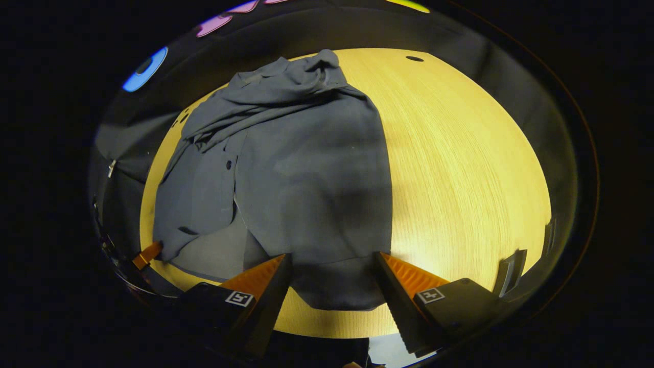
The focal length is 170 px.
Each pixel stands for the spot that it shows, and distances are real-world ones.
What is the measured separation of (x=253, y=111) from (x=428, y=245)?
1.049ft

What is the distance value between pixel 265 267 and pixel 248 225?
0.066 metres

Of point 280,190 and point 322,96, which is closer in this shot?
point 280,190

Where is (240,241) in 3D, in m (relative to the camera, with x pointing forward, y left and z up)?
(0.156, 0.098, -0.068)

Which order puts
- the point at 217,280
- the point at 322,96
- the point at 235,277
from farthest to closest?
1. the point at 322,96
2. the point at 217,280
3. the point at 235,277

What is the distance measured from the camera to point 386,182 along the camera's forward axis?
0.157m

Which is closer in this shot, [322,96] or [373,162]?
[373,162]

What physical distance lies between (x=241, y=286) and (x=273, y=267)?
3.8cm

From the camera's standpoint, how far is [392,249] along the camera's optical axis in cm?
13.5

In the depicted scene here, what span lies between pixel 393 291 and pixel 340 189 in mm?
114

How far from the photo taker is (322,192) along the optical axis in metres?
0.162

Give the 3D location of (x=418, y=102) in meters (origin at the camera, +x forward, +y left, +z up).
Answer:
(0.192, -0.140, 0.150)

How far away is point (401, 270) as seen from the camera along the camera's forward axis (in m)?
0.100

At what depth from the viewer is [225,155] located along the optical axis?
21.2 centimetres

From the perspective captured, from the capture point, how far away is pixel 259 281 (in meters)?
0.090

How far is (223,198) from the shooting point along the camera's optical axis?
0.181 meters

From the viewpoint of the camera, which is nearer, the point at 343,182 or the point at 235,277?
the point at 235,277

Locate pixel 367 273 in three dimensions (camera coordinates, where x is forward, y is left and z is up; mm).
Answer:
(127, -36, -88)

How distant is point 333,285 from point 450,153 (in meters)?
0.208

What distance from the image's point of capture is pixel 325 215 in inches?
5.98

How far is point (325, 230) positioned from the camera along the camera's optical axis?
5.76 inches

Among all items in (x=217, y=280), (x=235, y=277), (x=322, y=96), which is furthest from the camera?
(x=322, y=96)

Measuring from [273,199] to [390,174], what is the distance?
0.127 metres
